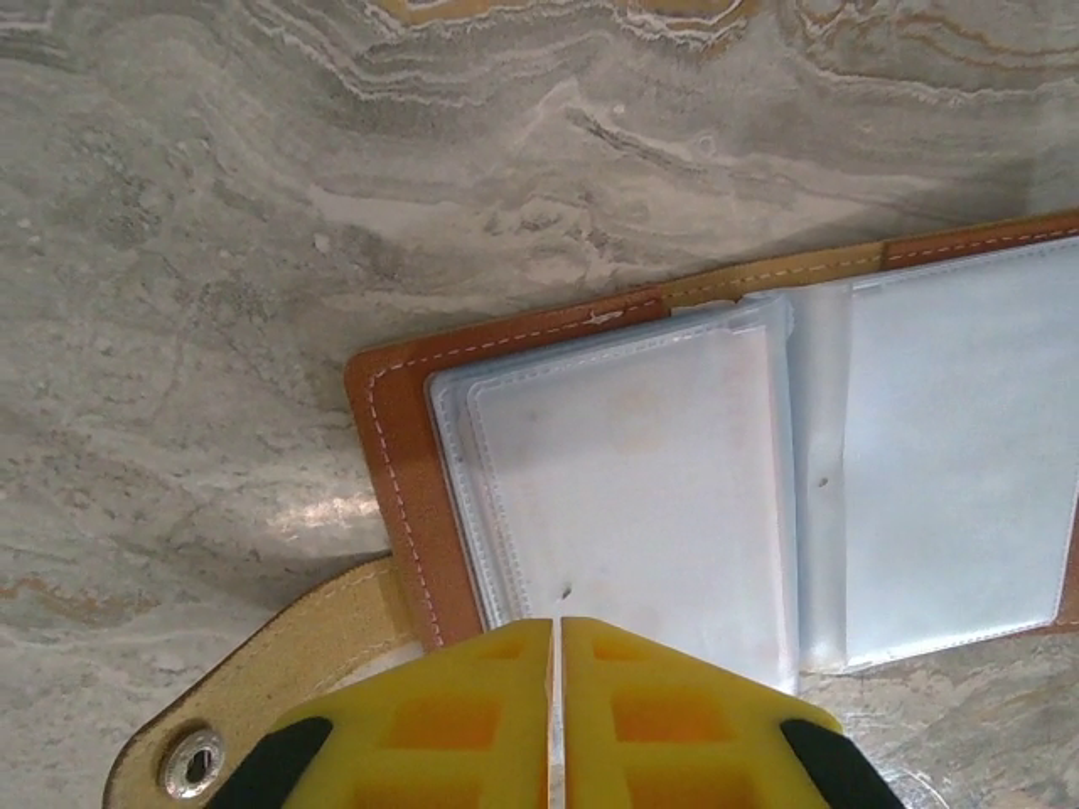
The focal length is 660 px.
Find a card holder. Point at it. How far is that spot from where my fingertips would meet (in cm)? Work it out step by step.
Where the fingertips would meet: at (557, 654), depth ≈ 9.3 cm
Card holder: at (619, 471), depth ≈ 12.2 cm
Ahead = object depth − fingertip depth = 12.2 − 9.3 = 2.9 cm
Right of the fingertips ≈ 1.2 cm
Down from the fingertips ≈ -2.3 cm
Total distance = √(ahead² + right² + down²) = √(2.9² + 1.2² + (-2.3)²) = 3.9 cm
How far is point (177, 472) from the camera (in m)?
0.113
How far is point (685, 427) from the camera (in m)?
0.120
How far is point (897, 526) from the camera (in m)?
0.143
